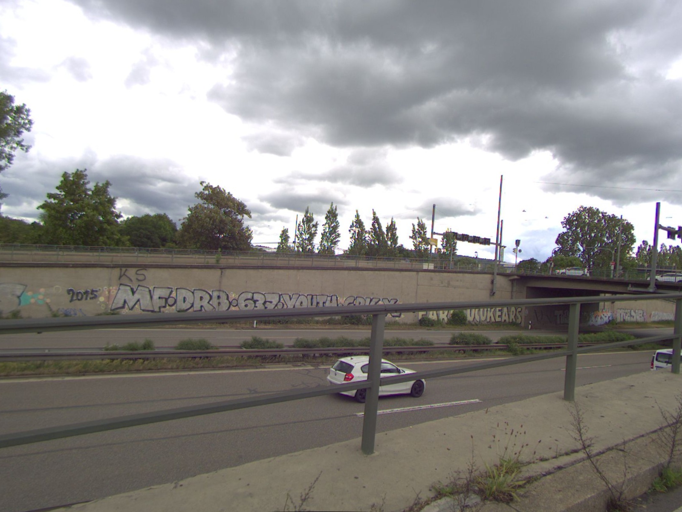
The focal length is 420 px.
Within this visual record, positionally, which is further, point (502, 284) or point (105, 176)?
point (502, 284)

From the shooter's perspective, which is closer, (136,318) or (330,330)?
(136,318)

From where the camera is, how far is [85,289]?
93.3 ft

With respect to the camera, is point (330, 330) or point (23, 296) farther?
point (330, 330)

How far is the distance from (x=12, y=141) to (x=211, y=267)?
921 inches

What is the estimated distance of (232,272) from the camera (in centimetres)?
3445

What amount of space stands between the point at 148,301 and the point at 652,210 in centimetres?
4899

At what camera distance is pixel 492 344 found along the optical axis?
30.3m

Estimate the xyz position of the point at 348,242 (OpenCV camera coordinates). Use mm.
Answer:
(1137, -2072, 68871)

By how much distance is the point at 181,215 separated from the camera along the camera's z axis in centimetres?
4102

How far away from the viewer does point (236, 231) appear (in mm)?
43830

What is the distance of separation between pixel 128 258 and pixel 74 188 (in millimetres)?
7944

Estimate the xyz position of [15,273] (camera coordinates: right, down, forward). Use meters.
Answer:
(-21.13, 1.07, 26.34)

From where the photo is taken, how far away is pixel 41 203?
36016 millimetres

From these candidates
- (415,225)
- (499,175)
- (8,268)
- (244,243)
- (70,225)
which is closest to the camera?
(8,268)

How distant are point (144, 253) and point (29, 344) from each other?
17.9 meters

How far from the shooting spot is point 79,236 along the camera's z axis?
126ft

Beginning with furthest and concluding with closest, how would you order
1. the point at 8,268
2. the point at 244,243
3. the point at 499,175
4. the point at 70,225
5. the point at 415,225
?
1. the point at 415,225
2. the point at 499,175
3. the point at 244,243
4. the point at 70,225
5. the point at 8,268

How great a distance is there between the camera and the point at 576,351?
3284 cm

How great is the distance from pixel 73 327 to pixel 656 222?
53.4 metres

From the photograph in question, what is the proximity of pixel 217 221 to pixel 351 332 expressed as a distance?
18.0 meters

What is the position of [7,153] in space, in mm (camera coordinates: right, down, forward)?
(-33780, -9936, 41124)

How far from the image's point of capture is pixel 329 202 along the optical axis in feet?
174
